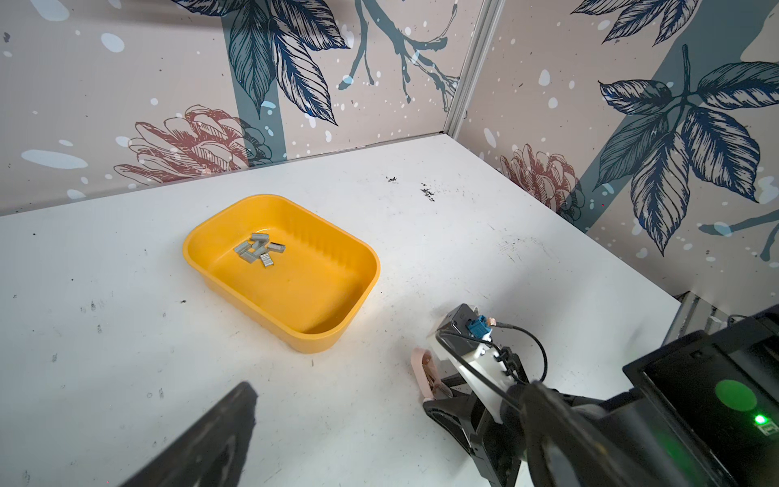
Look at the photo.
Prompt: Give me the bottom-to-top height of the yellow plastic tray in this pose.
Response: 67 millimetres.

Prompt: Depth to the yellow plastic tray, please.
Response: 414 millimetres.

